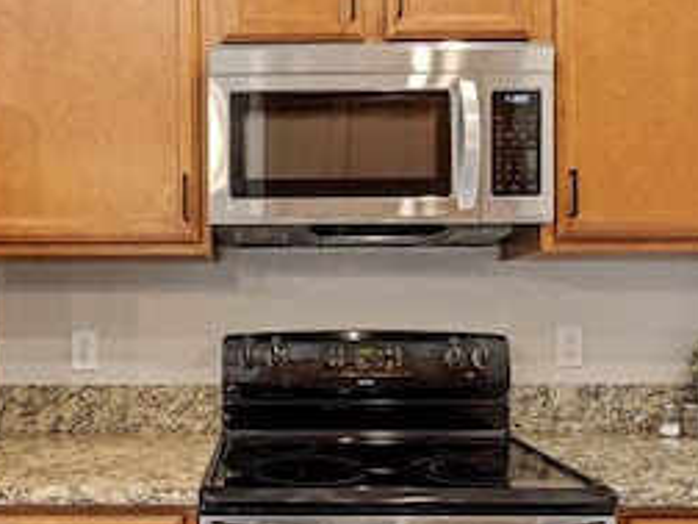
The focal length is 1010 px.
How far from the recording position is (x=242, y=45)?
7.48 feet

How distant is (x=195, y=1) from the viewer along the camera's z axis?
90.0 inches

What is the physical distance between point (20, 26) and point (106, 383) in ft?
2.97

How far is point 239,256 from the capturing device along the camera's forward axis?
8.63 ft

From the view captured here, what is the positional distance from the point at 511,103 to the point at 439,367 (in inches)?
25.3

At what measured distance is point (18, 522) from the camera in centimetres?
184

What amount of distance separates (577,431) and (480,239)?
0.57 meters

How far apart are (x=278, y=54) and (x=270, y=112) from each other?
125mm

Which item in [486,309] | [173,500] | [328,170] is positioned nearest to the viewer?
[173,500]

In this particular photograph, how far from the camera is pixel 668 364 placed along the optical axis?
107 inches

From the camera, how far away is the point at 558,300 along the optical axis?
2.70m

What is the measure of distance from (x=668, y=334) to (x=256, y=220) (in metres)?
1.19

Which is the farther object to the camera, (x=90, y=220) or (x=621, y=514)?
(x=90, y=220)

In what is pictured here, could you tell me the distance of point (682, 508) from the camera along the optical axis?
1.89 m

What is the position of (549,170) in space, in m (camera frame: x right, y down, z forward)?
(0.43, -0.19, 2.27)

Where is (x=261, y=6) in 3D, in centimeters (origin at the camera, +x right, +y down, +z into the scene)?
(-20, -56, 229)

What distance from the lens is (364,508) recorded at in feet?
5.88

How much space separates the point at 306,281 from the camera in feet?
8.67

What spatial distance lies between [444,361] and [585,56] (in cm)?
76

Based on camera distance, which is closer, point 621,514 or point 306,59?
point 621,514

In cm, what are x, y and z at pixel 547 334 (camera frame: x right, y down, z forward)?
(51, 19, 269)

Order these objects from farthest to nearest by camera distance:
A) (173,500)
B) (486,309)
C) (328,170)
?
(486,309), (328,170), (173,500)
